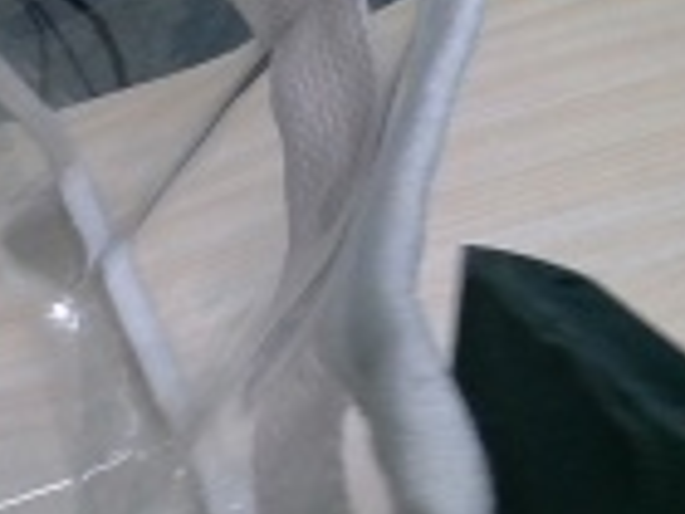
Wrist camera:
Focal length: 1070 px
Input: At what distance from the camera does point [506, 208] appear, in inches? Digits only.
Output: 13.6
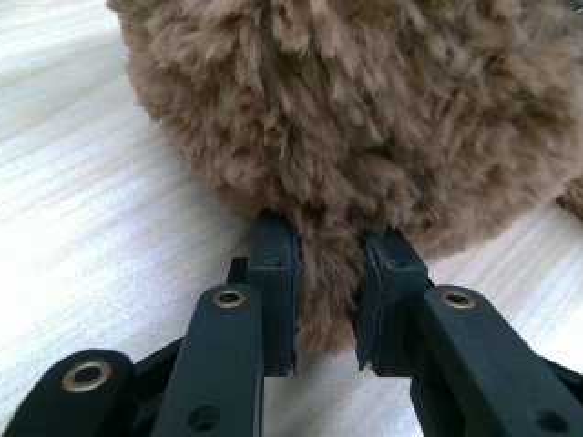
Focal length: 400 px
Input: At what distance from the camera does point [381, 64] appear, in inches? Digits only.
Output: 2.8
